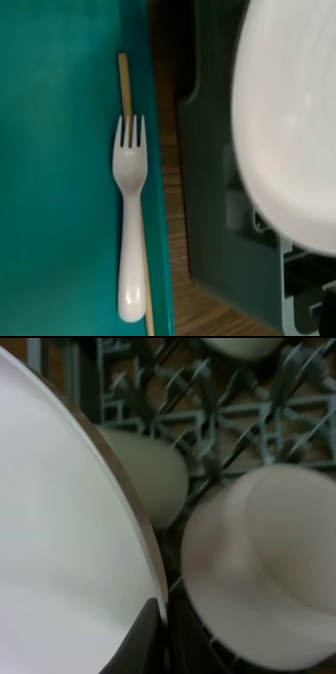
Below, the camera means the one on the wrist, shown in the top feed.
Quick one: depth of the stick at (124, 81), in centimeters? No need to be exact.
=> Maybe 25cm.
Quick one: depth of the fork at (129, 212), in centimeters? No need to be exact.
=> Maybe 25cm.
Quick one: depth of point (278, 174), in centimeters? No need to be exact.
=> Maybe 16cm.
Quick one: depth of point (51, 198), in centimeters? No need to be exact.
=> Maybe 24cm.
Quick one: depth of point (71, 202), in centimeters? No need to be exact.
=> Maybe 24cm.
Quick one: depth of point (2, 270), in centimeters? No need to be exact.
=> Maybe 23cm.
